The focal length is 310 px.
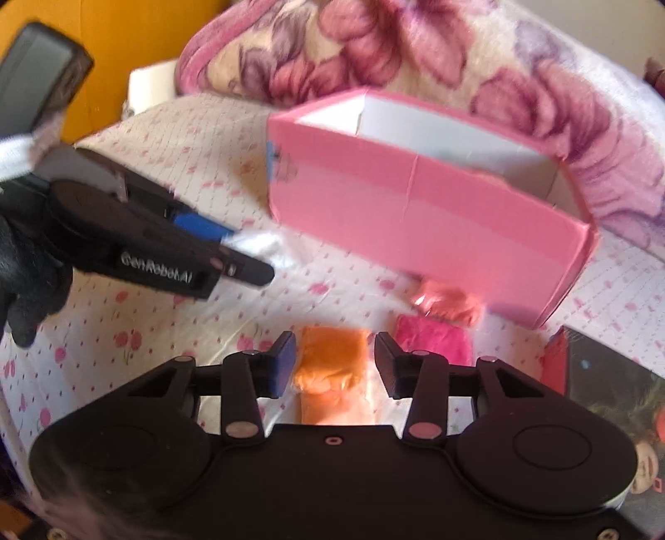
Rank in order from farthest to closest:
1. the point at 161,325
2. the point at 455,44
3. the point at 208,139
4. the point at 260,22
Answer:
the point at 260,22, the point at 208,139, the point at 455,44, the point at 161,325

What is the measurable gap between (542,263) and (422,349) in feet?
0.35

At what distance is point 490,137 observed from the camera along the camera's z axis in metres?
0.32

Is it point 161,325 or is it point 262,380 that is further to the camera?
point 161,325

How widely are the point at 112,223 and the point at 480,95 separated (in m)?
0.47

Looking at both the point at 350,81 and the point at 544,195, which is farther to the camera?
the point at 350,81

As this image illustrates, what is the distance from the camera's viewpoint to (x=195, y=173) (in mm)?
369

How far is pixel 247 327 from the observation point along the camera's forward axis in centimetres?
20.3

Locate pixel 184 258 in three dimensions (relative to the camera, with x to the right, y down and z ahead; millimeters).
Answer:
(-59, -4, 111)

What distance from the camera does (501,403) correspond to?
6.3 centimetres

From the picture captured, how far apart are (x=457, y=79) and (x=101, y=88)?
1.17 m

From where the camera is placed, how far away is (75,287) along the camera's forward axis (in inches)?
7.92

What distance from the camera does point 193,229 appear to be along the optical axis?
0.19 metres

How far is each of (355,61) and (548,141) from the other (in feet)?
1.17

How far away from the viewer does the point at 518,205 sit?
17.4 centimetres

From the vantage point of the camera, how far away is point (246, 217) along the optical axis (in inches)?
11.82

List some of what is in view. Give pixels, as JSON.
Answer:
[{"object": "orange bag", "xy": [333, 362]}]

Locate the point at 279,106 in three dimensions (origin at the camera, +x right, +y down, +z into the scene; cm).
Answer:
(-12.4, -36.5, 62.1)
